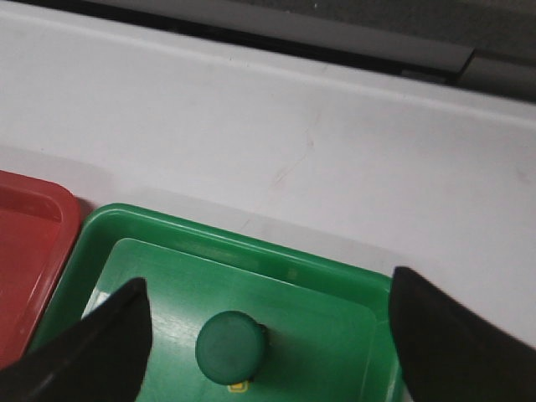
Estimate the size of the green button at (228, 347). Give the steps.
Physical size ≈ 3.7 cm
Edge pixels: (199, 332), (260, 363)
Apparent size = √((260 - 199)² + (363 - 332)²) = 68 px
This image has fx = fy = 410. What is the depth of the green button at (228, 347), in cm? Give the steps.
Distance = focal length · physical size / apparent size = 410 · 3.7 / 68 = 22.3 cm
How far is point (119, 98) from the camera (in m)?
0.383
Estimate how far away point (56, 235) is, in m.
0.328
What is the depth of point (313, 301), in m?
0.308
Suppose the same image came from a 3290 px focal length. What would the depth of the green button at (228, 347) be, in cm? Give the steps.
Distance = focal length · physical size / apparent size = 3290 · 3.7 / 68 = 179.0 cm
